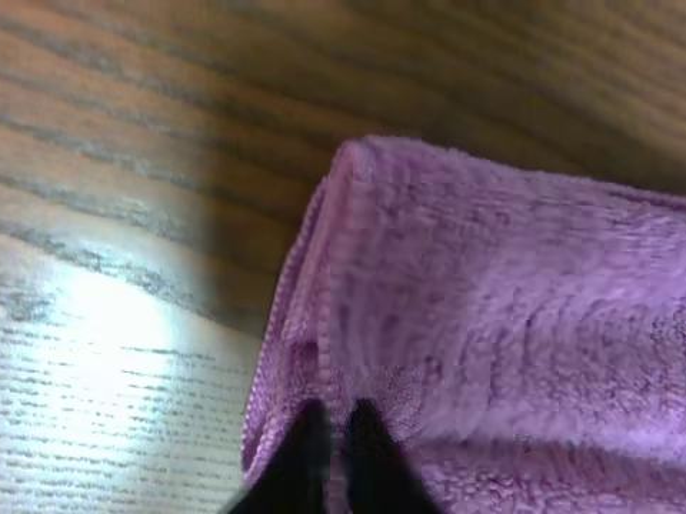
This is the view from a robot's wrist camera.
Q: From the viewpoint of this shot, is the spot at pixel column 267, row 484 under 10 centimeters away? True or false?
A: true
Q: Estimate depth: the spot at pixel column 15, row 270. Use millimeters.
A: 110 millimeters
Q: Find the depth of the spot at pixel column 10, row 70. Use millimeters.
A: 99 millimeters
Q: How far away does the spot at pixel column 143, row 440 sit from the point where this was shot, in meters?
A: 0.129 meters
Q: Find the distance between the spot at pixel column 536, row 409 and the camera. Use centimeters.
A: 14.1 centimeters
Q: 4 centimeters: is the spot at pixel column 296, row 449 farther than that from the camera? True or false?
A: true
